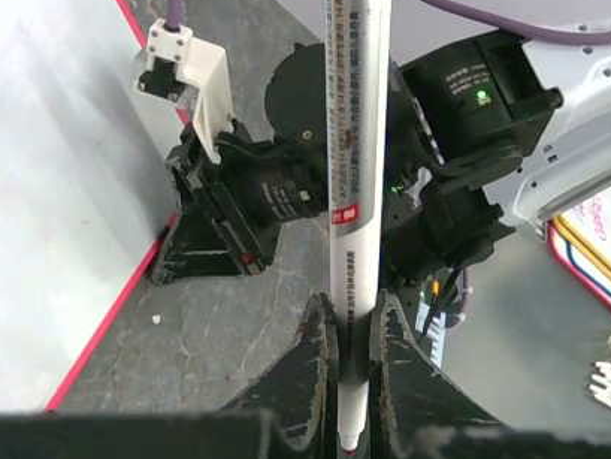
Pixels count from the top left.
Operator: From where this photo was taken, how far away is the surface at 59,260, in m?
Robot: Roughly 0.346m.
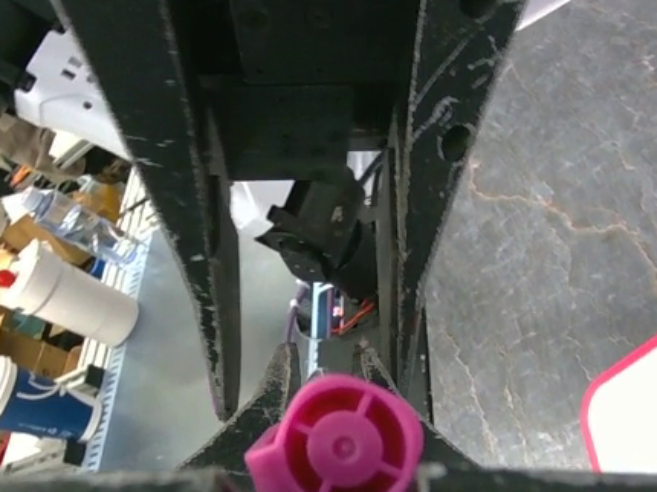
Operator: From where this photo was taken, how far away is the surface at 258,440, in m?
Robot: Roughly 0.082m.
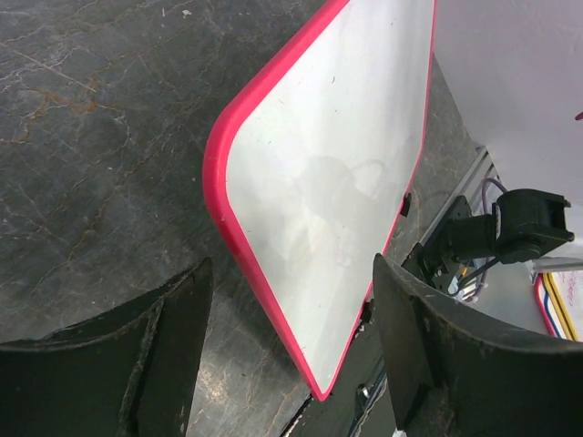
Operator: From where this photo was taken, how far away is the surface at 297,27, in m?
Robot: Roughly 0.419m.
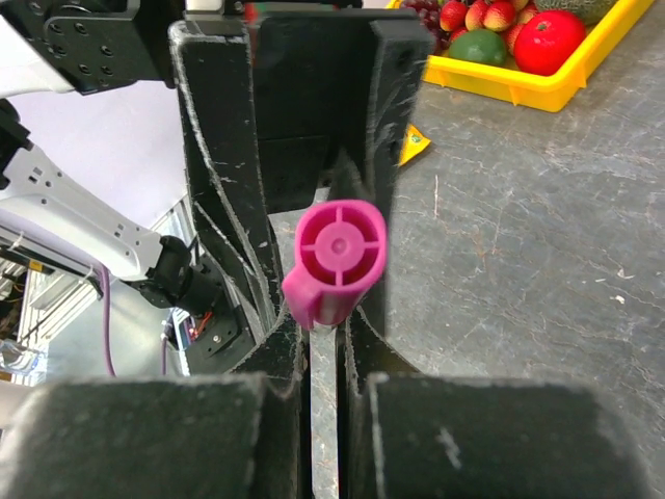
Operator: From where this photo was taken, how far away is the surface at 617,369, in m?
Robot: Roughly 0.334m.
